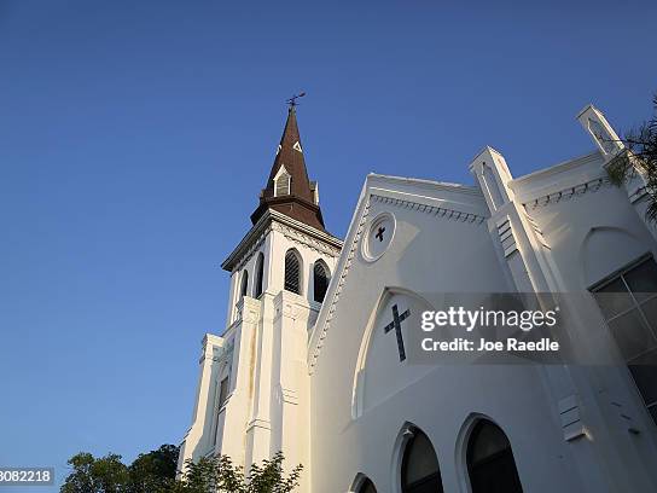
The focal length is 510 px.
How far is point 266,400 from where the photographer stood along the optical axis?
50.7 feet

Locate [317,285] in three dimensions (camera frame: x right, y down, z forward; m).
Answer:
(-0.50, 1.73, 22.38)

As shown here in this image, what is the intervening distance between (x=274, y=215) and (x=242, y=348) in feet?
23.3

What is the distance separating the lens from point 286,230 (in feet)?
74.3

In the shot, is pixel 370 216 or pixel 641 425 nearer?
pixel 641 425

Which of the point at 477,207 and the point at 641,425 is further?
the point at 477,207

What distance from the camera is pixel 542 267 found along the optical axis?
8989 millimetres

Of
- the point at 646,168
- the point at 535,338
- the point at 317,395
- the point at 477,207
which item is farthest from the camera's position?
the point at 317,395

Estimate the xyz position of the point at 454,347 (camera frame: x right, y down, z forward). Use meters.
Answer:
(2.76, 2.21, 11.05)

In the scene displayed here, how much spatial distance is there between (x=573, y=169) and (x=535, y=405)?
4706 mm

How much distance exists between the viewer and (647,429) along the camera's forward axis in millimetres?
7451

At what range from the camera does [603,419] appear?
711cm

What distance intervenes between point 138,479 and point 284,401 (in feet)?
32.8

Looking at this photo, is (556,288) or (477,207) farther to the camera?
(477,207)

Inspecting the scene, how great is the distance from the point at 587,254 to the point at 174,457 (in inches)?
1005

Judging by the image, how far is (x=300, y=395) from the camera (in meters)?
15.4

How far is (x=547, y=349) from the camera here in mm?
8198

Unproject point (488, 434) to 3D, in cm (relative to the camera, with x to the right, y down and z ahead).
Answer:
(307, 360, 967)

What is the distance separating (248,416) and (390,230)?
7218 mm

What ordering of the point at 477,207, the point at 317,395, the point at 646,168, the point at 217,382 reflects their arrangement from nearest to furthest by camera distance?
the point at 646,168
the point at 477,207
the point at 317,395
the point at 217,382

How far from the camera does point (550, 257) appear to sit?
9.50 metres

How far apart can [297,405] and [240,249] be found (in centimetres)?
1047

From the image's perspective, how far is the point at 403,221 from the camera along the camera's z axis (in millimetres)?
14188
